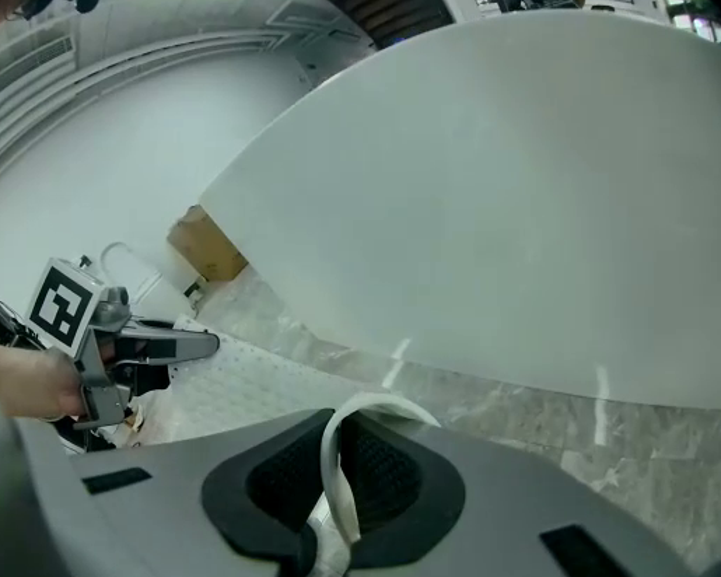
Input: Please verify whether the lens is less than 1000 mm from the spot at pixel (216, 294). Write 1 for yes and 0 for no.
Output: 0
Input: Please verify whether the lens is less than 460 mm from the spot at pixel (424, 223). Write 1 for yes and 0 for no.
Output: 1
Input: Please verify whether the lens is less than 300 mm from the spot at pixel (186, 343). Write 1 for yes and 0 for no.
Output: 1
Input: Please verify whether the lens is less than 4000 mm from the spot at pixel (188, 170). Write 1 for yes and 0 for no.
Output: 1
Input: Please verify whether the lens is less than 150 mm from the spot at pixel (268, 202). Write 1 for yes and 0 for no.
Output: 0
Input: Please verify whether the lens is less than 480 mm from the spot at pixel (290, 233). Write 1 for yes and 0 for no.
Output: 1
